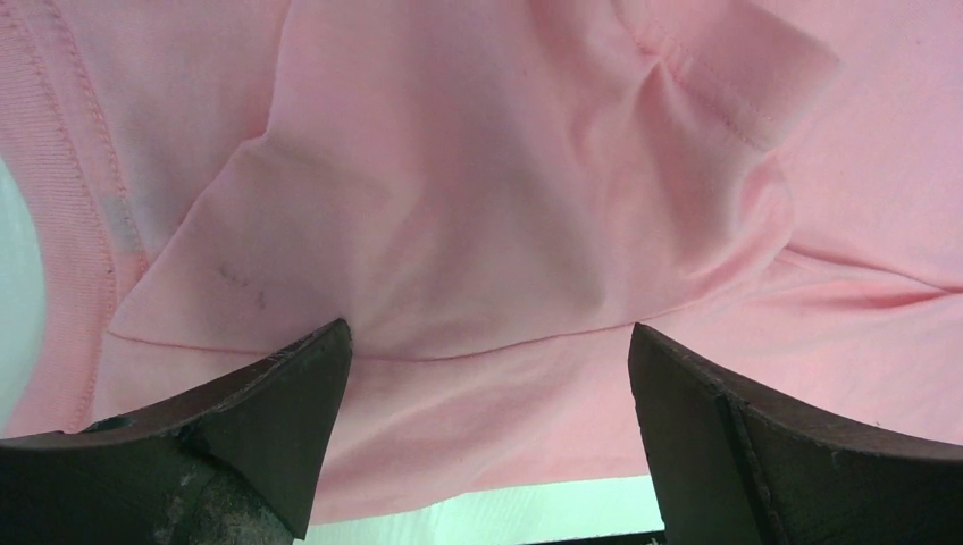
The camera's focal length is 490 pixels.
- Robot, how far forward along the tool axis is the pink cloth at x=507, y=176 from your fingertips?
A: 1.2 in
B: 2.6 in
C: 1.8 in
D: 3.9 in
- A
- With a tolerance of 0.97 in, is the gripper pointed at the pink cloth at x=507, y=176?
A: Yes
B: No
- B
